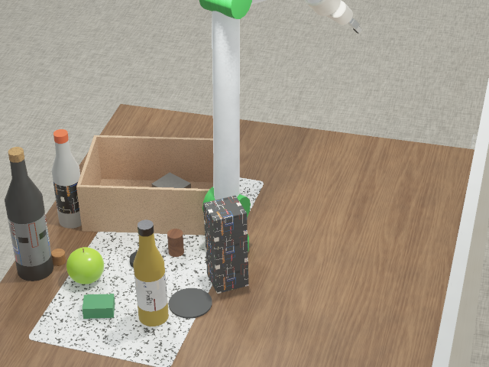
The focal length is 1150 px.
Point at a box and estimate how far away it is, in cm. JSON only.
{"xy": [226, 244], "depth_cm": 228.2}
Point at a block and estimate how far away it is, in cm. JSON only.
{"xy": [98, 306], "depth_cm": 228.6}
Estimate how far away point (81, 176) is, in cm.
248.7
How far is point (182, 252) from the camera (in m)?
2.45
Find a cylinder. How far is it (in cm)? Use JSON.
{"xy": [58, 257], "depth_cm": 241.8}
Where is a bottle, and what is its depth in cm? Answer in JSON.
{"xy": [27, 222], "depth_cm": 230.5}
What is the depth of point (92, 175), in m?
2.58
